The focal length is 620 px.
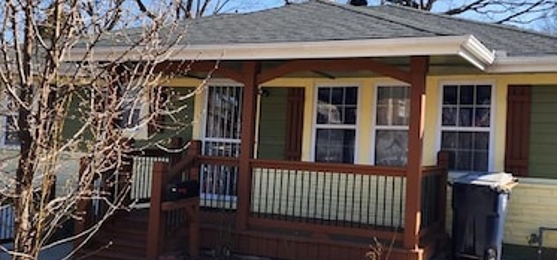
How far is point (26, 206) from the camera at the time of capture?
3.13 meters

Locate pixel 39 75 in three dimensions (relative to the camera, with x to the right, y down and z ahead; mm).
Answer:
(-1189, -273, 3168)

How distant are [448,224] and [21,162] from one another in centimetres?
626

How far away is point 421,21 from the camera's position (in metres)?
9.34

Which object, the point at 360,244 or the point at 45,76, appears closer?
the point at 45,76

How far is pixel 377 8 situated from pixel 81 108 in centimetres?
824

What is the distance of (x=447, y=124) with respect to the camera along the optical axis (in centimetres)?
842

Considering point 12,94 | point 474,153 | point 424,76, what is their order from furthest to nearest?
point 474,153 → point 424,76 → point 12,94

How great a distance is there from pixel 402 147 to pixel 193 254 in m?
3.20

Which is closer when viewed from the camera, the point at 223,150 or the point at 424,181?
the point at 424,181

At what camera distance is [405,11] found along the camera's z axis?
1101cm

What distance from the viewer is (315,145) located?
30.0 feet

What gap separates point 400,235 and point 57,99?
4974 mm

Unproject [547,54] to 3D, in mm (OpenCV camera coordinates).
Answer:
(3294, -923, 7321)

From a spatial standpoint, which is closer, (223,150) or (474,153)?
(474,153)

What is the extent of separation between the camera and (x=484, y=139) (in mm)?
8175

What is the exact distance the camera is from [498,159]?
804 centimetres

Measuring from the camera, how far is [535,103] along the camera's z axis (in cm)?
784

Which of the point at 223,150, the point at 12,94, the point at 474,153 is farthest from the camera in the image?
the point at 223,150

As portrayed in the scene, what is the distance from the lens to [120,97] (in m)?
3.43

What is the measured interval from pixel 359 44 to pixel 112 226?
4.11 m

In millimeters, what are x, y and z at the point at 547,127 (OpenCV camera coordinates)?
(3496, -28, 7784)

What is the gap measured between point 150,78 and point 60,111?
65cm
